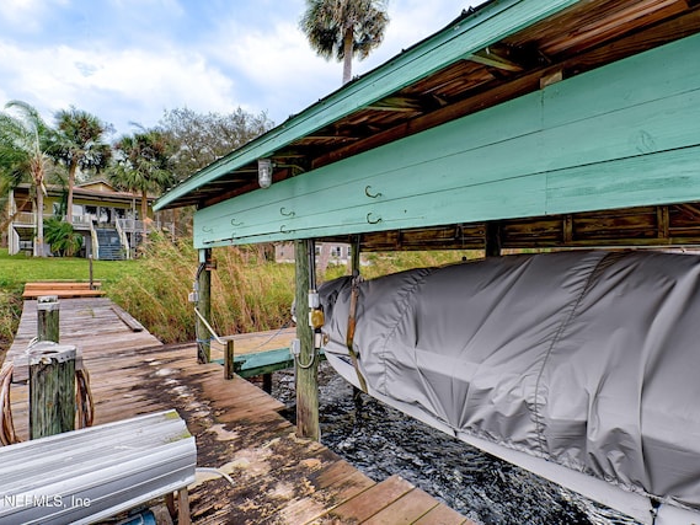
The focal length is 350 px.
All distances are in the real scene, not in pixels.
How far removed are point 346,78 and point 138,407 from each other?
14530 mm

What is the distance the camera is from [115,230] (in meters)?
22.8

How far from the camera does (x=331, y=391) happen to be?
5.82 metres

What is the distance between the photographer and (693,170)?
3.42 feet

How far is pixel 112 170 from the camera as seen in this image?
838 inches

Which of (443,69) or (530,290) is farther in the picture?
(530,290)

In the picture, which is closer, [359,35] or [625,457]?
[625,457]

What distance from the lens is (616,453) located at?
125cm

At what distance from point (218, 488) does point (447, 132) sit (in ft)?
8.34

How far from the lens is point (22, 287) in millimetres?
10106

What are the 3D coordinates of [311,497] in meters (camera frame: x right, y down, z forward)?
(-0.24, 1.45, 2.15)

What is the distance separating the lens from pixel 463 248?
5546 mm

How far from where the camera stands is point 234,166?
2.94m

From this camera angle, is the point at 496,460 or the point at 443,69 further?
the point at 496,460

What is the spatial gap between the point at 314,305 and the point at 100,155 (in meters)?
24.6

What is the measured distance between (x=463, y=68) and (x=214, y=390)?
3.90m

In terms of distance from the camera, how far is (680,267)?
4.69 feet

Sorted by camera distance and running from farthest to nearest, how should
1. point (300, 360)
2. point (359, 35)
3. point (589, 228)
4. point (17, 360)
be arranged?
point (359, 35), point (589, 228), point (300, 360), point (17, 360)

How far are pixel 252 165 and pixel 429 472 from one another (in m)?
3.62

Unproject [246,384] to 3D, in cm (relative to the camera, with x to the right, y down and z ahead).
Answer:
(-120, 142, 407)

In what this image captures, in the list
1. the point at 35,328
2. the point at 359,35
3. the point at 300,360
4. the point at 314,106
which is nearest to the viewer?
the point at 314,106

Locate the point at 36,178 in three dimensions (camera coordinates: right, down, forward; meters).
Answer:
(-16.04, -4.27, 17.81)

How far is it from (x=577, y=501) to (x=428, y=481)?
55.9 inches
